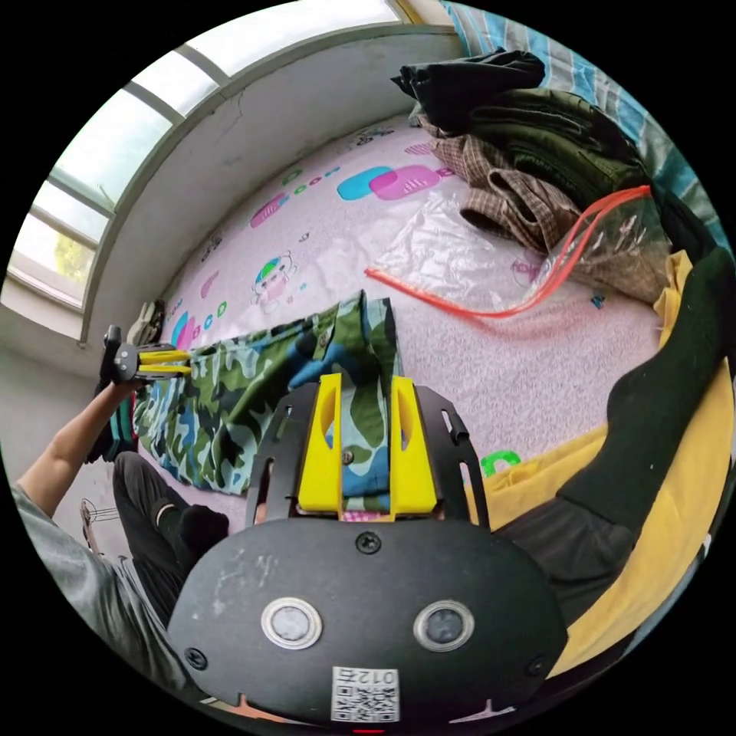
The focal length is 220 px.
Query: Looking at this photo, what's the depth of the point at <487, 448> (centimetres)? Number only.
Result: 22.8
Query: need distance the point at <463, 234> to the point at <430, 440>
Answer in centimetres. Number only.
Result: 37.1
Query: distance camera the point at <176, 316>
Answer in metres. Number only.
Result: 0.720
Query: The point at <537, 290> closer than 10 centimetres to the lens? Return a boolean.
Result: false
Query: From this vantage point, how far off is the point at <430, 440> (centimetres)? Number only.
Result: 7.8
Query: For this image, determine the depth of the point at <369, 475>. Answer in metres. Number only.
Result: 0.260
